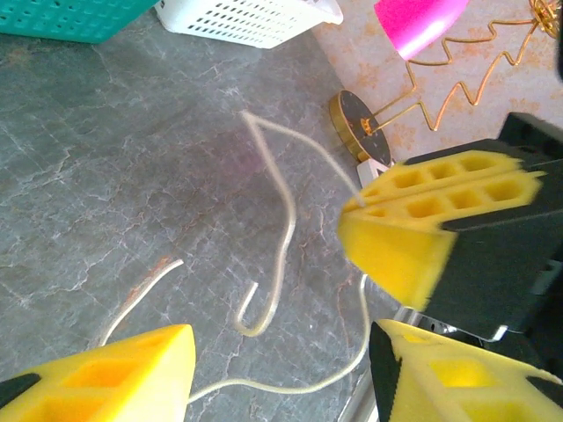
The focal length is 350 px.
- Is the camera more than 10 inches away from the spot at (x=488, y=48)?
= yes
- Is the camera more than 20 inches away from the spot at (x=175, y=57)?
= no
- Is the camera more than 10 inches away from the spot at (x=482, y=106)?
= yes
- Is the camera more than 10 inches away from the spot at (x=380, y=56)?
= yes
